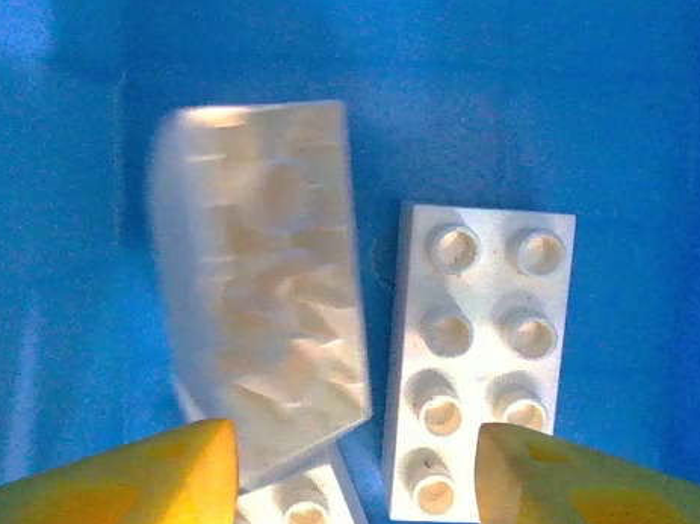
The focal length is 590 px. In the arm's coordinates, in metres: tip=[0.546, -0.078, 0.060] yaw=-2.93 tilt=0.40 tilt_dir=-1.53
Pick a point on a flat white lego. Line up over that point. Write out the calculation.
Flat white lego: at (483, 343)
Going straight down, the gripper lands at: (349, 413)
Gap right in the image ≈ 0.025 m
Gap up in the image ≈ 0.013 m
Image right, in the arm's axes = (cos(yaw), sin(yaw)) = (cos(-2.93), sin(-2.93)) = (-0.978, -0.210)
Image up, in the arm's axes = (-sin(yaw), cos(yaw)) = (0.210, -0.978)
Move = gap right × image right + gap up × image up = 0.025 × (-0.978, -0.210) + 0.013 × (0.210, -0.978) = (-0.022, -0.018) m
Target = tip + move = (0.546, -0.078) + (-0.022, -0.018) = (0.524, -0.096) m
Length of the move = √((-0.022)² + (-0.018)²) = 0.028 m
Lined up to begin with (within 0.02 m)? 0.028 ≥ 0.02, so no
